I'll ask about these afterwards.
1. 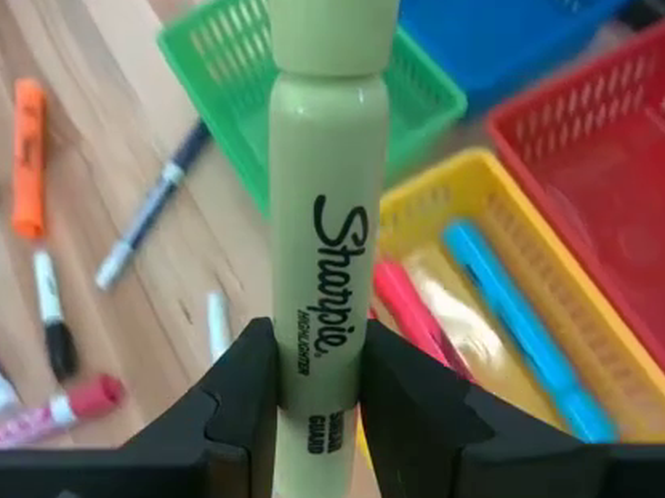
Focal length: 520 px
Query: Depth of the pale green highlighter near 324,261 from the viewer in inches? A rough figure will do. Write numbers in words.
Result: three inches
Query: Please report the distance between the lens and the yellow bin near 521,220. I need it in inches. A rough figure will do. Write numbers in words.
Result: ten inches
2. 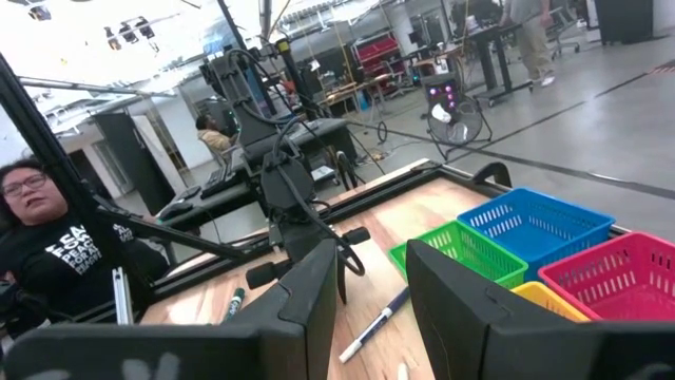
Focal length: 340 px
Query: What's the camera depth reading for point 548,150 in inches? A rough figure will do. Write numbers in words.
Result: one hundred seven inches
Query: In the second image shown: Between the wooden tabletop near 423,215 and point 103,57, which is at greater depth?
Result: point 103,57
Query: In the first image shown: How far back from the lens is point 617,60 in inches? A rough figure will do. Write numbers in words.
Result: ten inches
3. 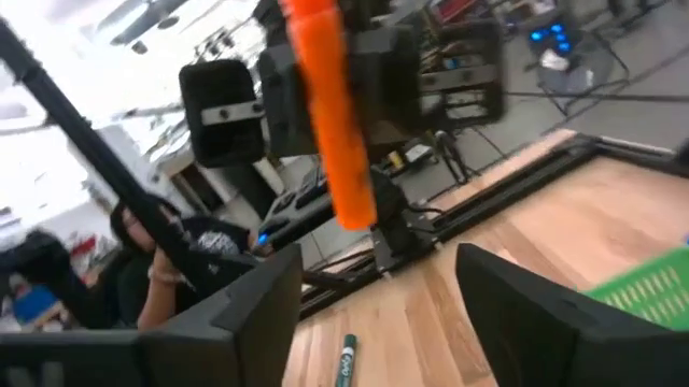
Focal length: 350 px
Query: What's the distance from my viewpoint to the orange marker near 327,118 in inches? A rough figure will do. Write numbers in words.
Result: five inches
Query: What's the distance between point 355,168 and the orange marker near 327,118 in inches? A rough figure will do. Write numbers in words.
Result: one inch
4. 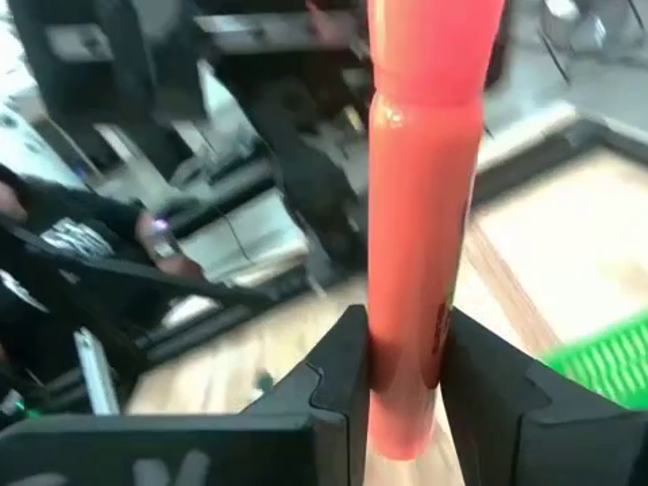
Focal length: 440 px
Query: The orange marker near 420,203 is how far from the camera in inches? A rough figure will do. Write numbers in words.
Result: three inches
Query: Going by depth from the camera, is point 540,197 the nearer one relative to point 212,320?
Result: yes
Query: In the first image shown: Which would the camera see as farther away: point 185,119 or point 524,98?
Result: point 185,119
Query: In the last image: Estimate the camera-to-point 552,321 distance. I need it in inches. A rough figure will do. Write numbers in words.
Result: fifteen inches
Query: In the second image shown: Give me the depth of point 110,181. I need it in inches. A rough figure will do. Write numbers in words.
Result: one hundred fifty-one inches
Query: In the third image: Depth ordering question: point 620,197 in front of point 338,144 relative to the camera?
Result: no
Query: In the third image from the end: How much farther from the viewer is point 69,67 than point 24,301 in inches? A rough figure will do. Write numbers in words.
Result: one hundred thirteen inches
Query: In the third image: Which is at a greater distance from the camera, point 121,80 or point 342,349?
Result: point 121,80
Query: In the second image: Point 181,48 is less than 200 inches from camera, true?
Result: yes
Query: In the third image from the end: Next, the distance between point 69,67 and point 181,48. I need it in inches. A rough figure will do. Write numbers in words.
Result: forty-five inches
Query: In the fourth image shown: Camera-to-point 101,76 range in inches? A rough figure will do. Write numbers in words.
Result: seven inches
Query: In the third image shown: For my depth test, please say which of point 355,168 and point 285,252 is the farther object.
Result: point 355,168
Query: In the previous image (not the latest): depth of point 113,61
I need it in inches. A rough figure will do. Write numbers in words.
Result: one hundred thirty-seven inches
